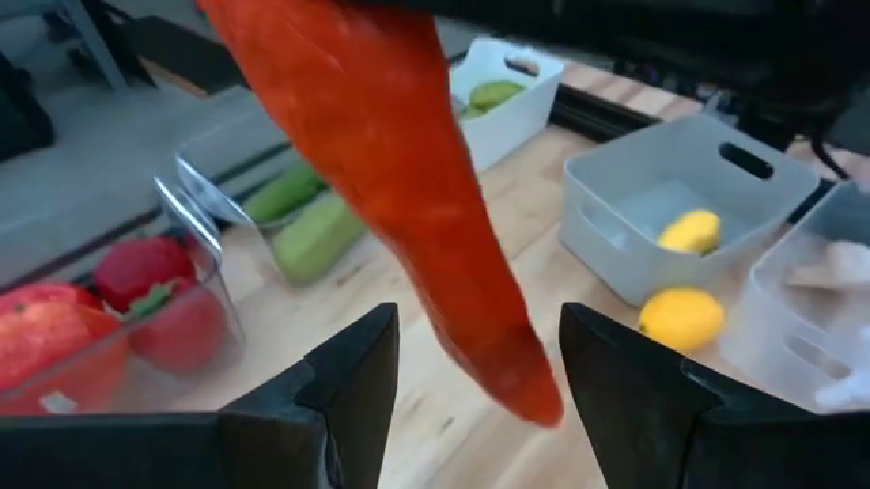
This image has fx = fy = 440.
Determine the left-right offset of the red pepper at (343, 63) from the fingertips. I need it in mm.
Left 25 millimeters
